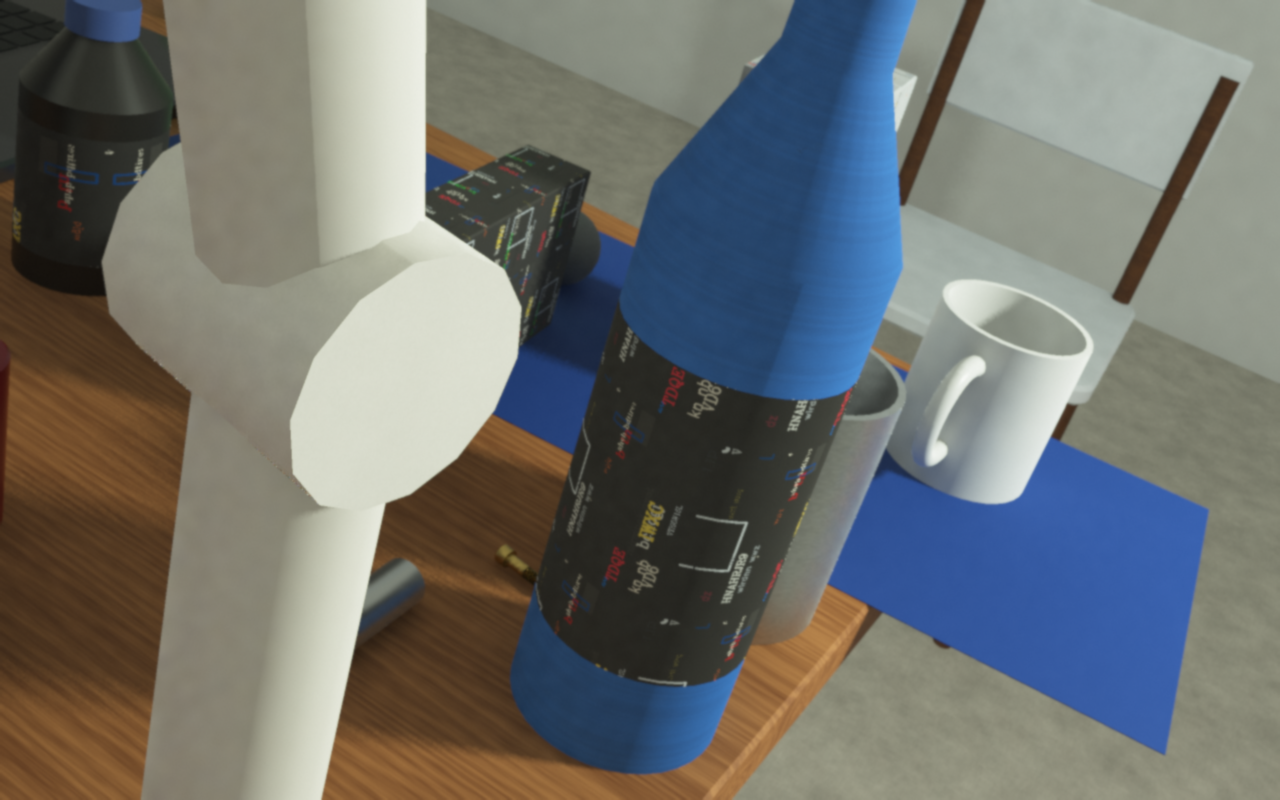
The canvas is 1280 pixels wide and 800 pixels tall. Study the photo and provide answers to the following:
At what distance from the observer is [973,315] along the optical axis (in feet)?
2.304

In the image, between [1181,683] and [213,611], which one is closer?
[213,611]

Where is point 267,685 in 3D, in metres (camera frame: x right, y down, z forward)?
(-0.076, 0.058, 0.280)

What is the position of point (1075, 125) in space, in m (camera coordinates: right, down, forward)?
(0.652, -0.411, 2.059)

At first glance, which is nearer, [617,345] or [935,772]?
[617,345]

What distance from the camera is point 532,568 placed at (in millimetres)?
536

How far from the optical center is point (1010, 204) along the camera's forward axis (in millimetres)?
3447

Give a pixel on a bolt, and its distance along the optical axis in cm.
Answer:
(515, 563), 52.7 cm

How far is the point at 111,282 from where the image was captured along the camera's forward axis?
25.3cm

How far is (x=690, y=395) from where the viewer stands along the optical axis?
38.6 cm

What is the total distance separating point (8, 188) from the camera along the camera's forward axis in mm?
682

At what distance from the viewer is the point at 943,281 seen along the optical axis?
198.3 centimetres

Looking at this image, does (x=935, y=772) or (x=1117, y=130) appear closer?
(x=935, y=772)

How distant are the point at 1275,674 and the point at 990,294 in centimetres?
178.7

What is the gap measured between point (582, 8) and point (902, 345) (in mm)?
1509

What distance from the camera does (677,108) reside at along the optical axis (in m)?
3.777

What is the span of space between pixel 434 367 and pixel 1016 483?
486 mm

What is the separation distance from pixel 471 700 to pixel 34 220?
30.5 cm
